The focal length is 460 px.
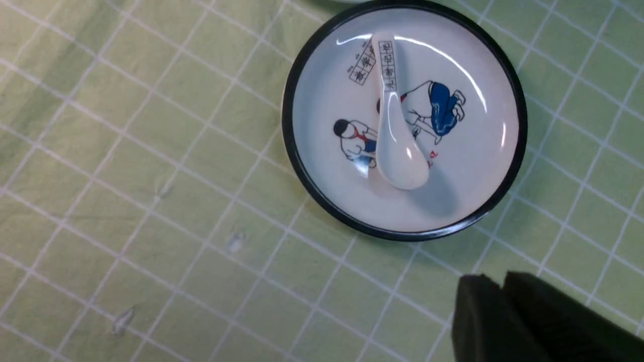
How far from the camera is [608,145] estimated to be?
15.26 inches

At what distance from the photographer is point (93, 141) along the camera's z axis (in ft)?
1.118

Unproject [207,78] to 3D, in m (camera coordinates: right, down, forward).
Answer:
(-0.096, -0.087, 0.355)

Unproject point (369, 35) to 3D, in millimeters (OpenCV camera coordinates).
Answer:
(31, -123, 365)

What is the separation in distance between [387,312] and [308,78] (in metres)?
0.191

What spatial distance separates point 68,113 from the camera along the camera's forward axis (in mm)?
341

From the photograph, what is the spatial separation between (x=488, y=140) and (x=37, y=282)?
353 mm

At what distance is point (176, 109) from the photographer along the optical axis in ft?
1.149

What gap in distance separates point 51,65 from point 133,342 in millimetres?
214

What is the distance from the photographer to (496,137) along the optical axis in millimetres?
363

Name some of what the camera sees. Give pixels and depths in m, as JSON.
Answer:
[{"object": "picture plate", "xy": [512, 166], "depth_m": 0.353}]

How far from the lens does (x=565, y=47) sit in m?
0.392

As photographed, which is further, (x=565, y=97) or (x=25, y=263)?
(x=565, y=97)

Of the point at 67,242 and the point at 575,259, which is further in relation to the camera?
the point at 575,259

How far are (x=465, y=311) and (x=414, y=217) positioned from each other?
0.856 feet

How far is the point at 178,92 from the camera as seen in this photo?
352 mm

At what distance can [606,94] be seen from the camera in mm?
392

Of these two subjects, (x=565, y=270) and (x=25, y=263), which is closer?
(x=25, y=263)
